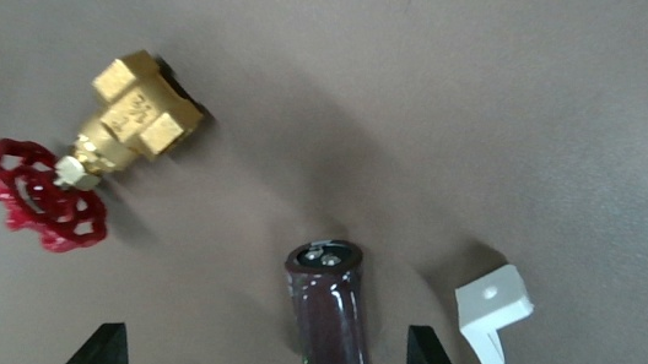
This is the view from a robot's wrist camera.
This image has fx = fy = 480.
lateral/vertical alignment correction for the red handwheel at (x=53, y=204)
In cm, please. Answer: 8.0 centimetres left and 4.9 centimetres up to line up with the red handwheel at (x=53, y=204).
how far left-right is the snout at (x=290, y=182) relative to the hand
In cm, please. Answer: I can't find the snout in this picture.
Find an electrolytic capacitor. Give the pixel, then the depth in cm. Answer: (x=330, y=327), 17.6 centimetres
